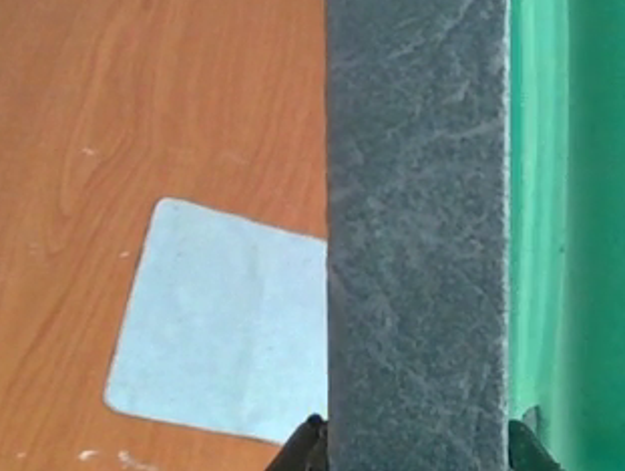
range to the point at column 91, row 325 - 0.439 metres
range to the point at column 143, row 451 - 0.412 metres
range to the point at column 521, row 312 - 0.133 metres
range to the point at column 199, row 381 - 0.442 metres
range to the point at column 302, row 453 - 0.085 metres
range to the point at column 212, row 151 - 0.534 metres
